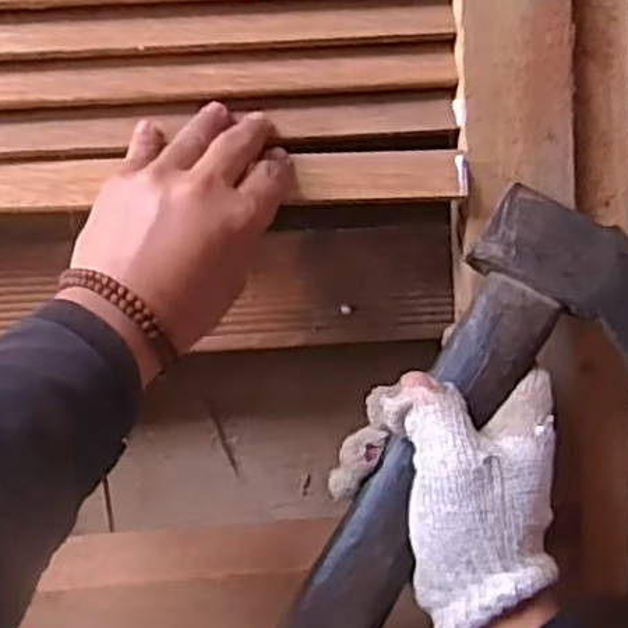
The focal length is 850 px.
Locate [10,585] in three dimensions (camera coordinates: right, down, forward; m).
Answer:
(-0.117, 0.105, 0.314)

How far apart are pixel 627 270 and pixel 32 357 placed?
290 mm

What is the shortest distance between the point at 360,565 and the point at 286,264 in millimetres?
187

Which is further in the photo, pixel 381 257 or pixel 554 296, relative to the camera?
pixel 381 257

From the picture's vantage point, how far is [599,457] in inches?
19.61

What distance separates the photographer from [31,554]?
12.84 inches

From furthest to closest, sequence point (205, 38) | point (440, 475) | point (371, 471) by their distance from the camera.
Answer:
point (205, 38) > point (371, 471) > point (440, 475)

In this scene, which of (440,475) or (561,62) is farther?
(561,62)

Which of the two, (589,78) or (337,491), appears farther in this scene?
(589,78)

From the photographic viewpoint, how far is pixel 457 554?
386mm

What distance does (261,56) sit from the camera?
488 millimetres

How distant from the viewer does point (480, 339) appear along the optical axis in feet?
1.442

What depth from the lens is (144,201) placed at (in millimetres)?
401

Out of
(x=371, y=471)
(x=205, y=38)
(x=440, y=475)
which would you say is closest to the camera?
(x=440, y=475)

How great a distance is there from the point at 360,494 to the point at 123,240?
17.2cm

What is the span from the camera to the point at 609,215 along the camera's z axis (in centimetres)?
50.7

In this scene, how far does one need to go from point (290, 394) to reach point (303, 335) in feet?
0.164

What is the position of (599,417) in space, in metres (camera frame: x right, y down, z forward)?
(0.164, 0.061, 0.500)

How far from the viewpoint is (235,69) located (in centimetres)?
48.5

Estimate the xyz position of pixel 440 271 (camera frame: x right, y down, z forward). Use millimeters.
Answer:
(75, -24, 524)

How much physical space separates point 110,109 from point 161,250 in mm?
122

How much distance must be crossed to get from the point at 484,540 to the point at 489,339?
4.14 inches

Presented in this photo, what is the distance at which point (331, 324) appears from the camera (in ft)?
1.697
